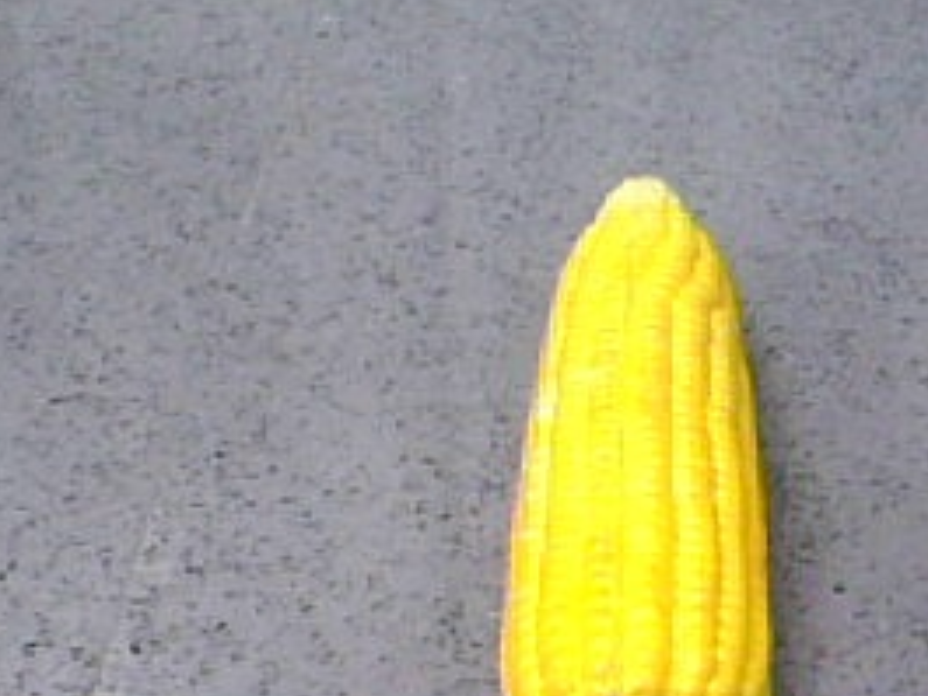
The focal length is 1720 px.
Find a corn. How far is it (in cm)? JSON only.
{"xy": [635, 638], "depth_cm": 30.8}
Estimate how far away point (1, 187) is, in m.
0.477
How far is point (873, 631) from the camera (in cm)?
36.8
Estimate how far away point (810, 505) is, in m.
0.393
